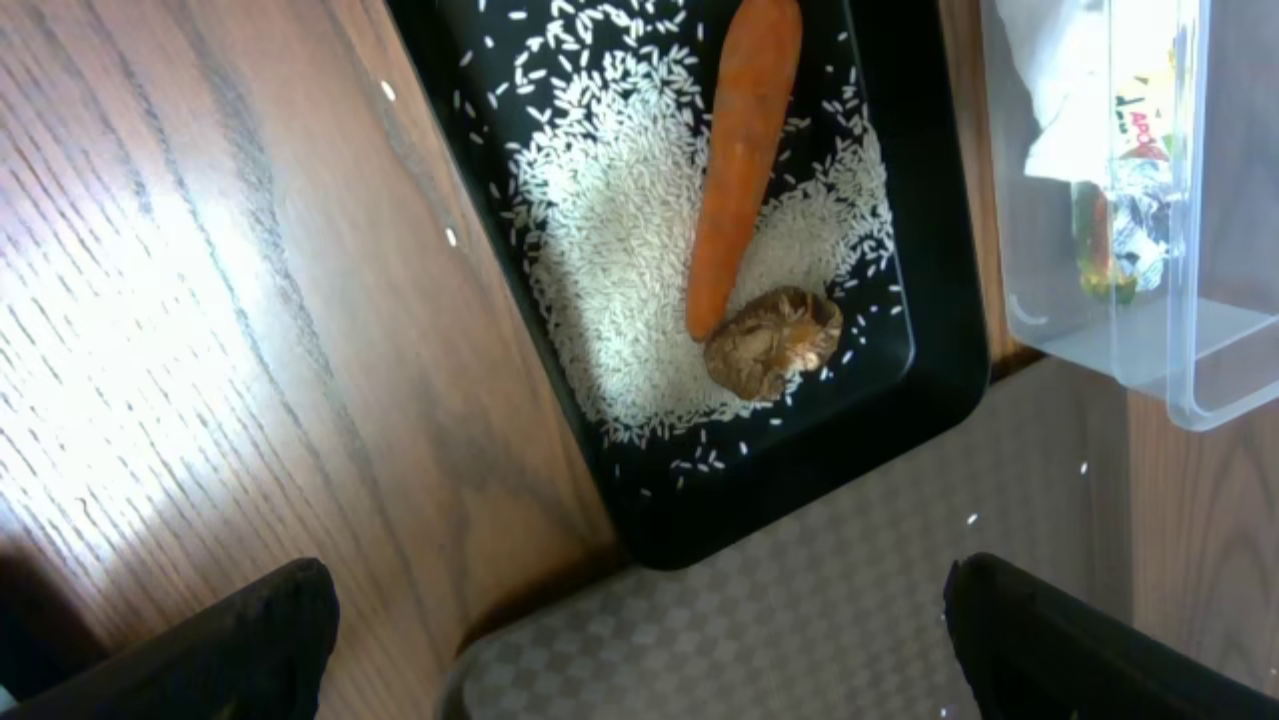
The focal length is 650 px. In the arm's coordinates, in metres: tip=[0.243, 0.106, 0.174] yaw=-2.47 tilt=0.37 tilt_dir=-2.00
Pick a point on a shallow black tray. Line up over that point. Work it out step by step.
Shallow black tray: pixel (908, 391)
Spot straight below the gripper: (493, 319)
Offset right in the picture ≈ 0.202 m
Offset up in the picture ≈ -0.048 m
Picture right, in the arm's axes = (cos(yaw), sin(yaw)) = (cos(-2.47), sin(-2.47)) = (-0.783, -0.622)
Picture up, in the arm's axes = (-sin(yaw), cos(yaw)) = (0.622, -0.783)
Move = offset right * picture right + offset up * picture up = 0.202 * (-0.783, -0.622) + (-0.048) * (0.622, -0.783) = (-0.188, -0.088) m
Goal = tip + move = (0.243, 0.106) + (-0.188, -0.088) = (0.055, 0.018) m
Length of the move = sqrt((-0.188)^2 + (-0.088)^2) = 0.208 m
Lined up already (within 0.02 m)? 0.208 >= 0.02, so no
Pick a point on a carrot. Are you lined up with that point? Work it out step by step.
Carrot: pixel (766, 31)
Spot straight below the gripper: (493, 319)
Offset right in the picture ≈ 0.099 m
Offset up in the picture ≈ 0.108 m
Picture right, in the arm's axes = (cos(yaw), sin(yaw)) = (cos(-2.47), sin(-2.47)) = (-0.783, -0.622)
Picture up, in the arm's axes = (-sin(yaw), cos(yaw)) = (0.622, -0.783)
Move = offset right * picture right + offset up * picture up = 0.099 * (-0.783, -0.622) + 0.108 * (0.622, -0.783) = (-0.010, -0.146) m
Goal = tip + move = (0.243, 0.106) + (-0.010, -0.146) = (0.233, -0.040) m
Length of the move = sqrt((-0.010)^2 + (-0.146)^2) = 0.146 m
Lined up (within 0.02 m)? 0.146 >= 0.02, so no
